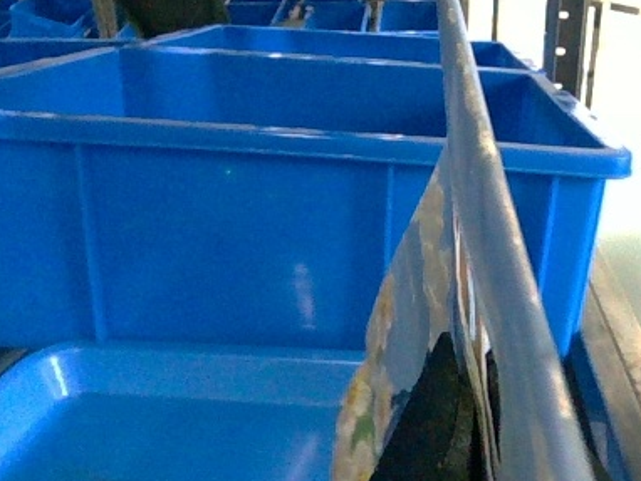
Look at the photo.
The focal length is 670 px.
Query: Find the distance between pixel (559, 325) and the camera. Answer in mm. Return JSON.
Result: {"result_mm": 443}
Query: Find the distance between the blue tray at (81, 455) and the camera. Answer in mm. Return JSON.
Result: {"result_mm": 418}
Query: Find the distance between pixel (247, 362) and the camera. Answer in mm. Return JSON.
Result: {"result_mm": 451}
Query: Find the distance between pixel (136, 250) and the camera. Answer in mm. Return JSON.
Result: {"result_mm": 459}
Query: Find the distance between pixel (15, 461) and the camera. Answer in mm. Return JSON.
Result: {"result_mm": 415}
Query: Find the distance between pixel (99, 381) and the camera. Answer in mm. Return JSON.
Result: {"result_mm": 469}
